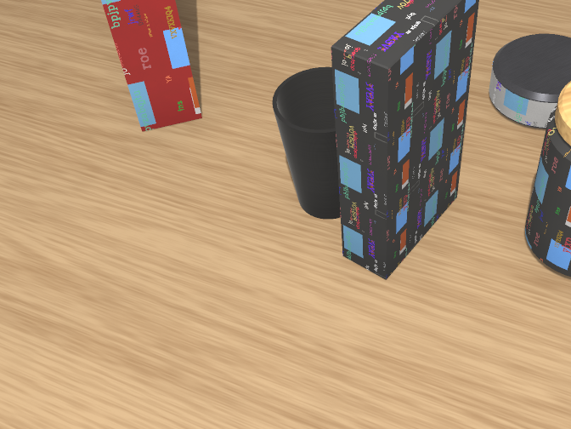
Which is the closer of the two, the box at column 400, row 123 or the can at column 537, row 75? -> box
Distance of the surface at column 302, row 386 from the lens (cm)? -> 47.6
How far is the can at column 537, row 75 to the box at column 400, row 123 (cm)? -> 22.0
